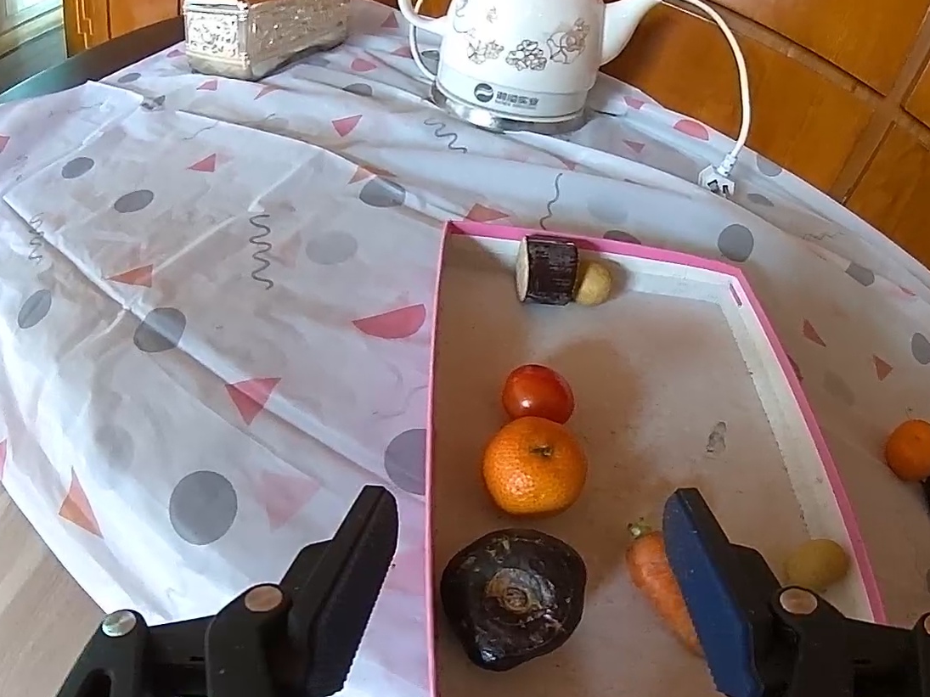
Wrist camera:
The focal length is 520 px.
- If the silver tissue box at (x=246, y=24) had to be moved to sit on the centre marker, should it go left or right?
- right
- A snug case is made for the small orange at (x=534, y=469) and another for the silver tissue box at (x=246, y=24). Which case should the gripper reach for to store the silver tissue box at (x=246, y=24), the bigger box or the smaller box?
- the bigger box
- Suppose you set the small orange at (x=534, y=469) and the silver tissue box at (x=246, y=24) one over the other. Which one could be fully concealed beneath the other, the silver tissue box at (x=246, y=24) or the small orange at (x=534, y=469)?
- the small orange
